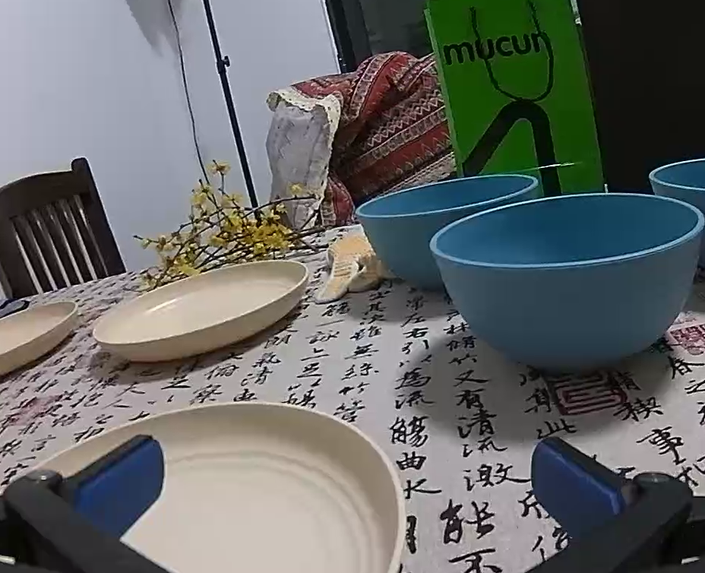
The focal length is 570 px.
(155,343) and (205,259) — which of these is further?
(205,259)

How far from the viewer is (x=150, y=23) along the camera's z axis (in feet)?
6.028

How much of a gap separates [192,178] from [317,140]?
1079 millimetres

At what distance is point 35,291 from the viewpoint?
1067 millimetres

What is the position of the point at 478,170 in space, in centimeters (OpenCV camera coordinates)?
(14.9, -13.8, 65.4)

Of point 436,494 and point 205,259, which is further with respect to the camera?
point 205,259

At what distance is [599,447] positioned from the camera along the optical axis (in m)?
0.219

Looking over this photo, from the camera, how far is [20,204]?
3.539ft

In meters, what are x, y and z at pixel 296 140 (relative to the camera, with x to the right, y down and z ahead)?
(-0.119, -0.314, 1.183)

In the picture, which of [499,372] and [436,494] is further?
[499,372]

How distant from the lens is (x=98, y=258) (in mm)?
1330

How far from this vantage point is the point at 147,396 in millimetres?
378

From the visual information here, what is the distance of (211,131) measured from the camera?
196.7cm

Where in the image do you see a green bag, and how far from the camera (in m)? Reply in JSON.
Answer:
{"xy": [512, 94], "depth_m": 0.616}

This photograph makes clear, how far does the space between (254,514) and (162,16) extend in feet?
7.073

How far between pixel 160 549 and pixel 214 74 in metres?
1.957

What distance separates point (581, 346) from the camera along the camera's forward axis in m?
0.248

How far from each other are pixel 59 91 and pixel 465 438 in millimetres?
1472

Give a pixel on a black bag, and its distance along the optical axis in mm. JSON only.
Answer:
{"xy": [690, 49], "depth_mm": 497}
